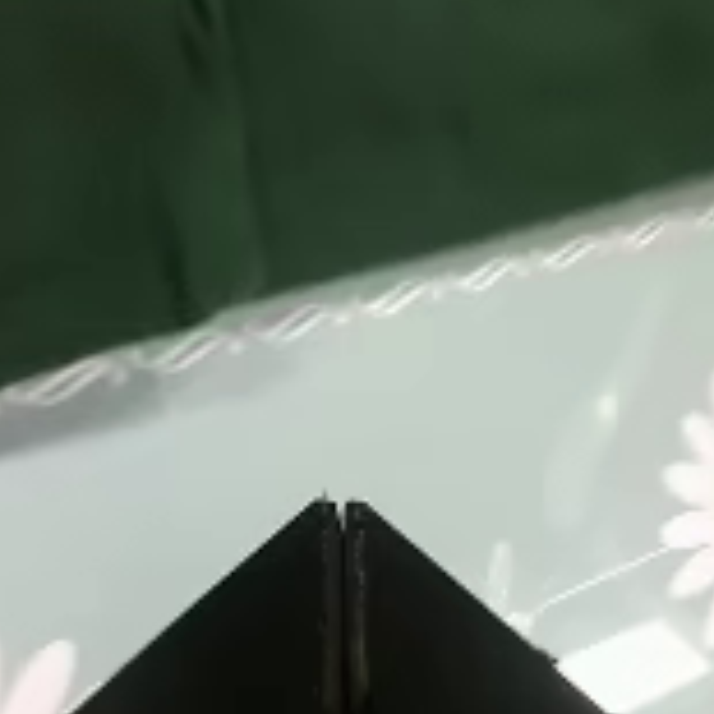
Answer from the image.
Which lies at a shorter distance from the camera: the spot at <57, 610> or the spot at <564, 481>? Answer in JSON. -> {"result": "spot at <57, 610>"}
